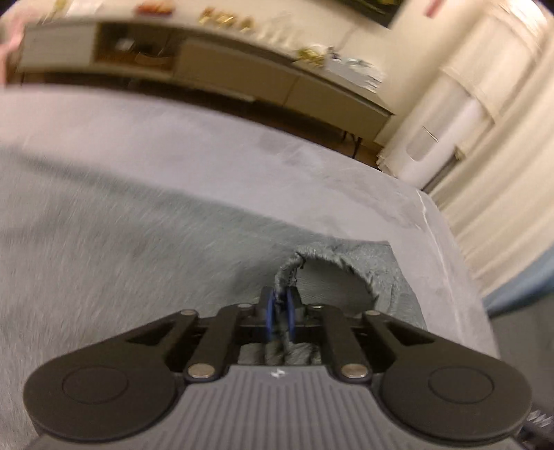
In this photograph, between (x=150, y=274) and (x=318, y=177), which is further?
(x=318, y=177)

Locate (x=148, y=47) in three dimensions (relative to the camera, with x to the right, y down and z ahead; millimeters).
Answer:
(-705, -1020, 986)

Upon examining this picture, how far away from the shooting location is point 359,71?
1271mm

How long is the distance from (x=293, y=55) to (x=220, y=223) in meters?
1.194

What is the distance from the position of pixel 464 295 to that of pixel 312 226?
29.3 centimetres

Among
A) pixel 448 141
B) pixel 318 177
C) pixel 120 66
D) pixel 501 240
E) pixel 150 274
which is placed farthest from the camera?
pixel 448 141

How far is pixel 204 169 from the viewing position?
0.267 metres

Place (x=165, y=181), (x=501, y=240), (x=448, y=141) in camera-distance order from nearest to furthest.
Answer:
(x=165, y=181) → (x=501, y=240) → (x=448, y=141)

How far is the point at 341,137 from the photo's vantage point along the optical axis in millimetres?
1612

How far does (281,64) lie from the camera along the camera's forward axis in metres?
1.015

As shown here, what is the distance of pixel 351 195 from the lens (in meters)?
0.359

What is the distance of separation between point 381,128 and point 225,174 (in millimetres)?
1343

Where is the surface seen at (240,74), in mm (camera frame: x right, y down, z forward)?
(-184, -756, 1030)

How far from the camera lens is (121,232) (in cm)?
18.3

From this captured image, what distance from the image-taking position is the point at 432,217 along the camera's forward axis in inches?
17.91

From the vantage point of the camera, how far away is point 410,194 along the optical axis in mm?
471

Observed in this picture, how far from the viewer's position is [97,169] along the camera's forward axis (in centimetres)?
20.6

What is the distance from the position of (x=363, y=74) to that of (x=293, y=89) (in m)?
0.518

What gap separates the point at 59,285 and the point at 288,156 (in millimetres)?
314

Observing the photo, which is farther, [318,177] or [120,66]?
[120,66]

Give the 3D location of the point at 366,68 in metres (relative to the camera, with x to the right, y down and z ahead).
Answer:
(0.516, -1.022, 1.268)

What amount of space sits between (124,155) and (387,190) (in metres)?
0.402

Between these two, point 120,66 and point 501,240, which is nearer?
point 120,66
